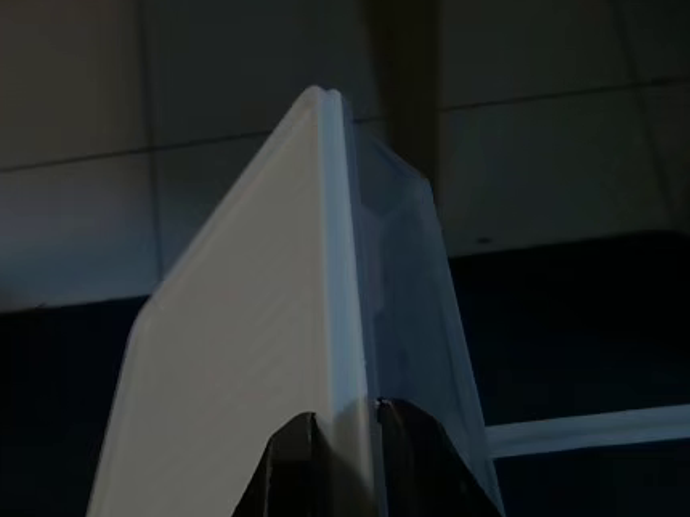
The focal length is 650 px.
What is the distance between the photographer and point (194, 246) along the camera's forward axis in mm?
283

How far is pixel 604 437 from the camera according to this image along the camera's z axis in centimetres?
66.2

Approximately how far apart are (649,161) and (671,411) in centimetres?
28.0

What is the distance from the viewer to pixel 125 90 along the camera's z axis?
78.0cm

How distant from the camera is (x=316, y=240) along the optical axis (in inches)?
6.13

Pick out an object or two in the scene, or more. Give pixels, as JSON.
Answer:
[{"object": "flat white lidded container", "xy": [246, 405]}]

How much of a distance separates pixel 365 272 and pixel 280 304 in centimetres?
4.0

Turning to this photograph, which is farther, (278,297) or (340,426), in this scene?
(278,297)

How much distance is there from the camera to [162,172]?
2.438ft

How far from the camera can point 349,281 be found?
13.5 centimetres

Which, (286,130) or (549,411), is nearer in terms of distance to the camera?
(286,130)

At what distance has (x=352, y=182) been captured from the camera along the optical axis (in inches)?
6.58

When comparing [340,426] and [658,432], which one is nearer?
[340,426]

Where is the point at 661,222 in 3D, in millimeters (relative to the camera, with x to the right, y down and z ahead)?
(344, -38, 742)

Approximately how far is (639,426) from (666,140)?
1.079 feet

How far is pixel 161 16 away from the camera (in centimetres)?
81.4

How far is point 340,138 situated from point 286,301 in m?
0.05

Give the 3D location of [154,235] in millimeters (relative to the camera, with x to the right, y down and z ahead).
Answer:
(-214, -26, 717)
